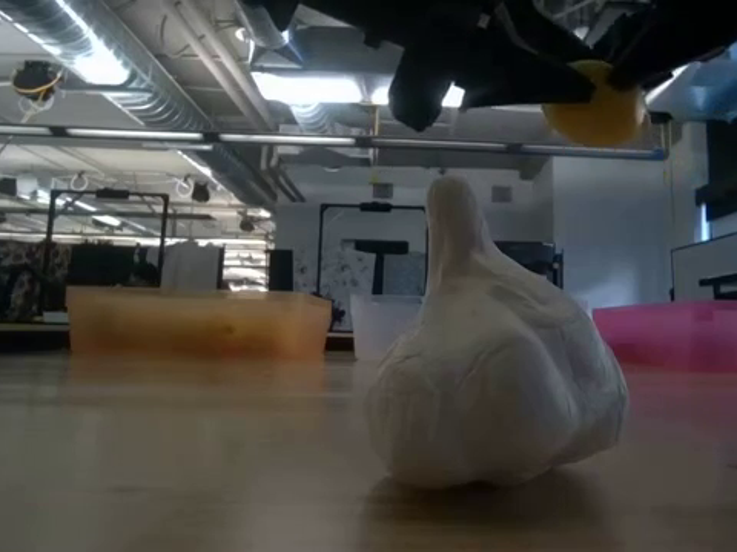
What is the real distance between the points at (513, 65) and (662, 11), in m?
0.097
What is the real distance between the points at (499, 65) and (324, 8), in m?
0.122
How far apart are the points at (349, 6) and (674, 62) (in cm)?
20.3
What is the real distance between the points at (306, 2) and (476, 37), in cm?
12.9
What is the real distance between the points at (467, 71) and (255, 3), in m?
0.184
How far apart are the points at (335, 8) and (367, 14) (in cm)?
2.3
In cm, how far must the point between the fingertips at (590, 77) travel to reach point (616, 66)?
1.6
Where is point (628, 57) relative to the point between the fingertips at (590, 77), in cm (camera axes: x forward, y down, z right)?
-1.2, -0.7, 1.9
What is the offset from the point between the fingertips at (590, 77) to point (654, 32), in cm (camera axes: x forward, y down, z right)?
-1.6, -2.1, 3.3
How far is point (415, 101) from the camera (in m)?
0.268
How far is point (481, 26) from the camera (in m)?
0.272
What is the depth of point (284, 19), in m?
0.336
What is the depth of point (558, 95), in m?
0.302
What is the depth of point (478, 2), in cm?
31.1
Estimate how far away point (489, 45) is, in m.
0.280
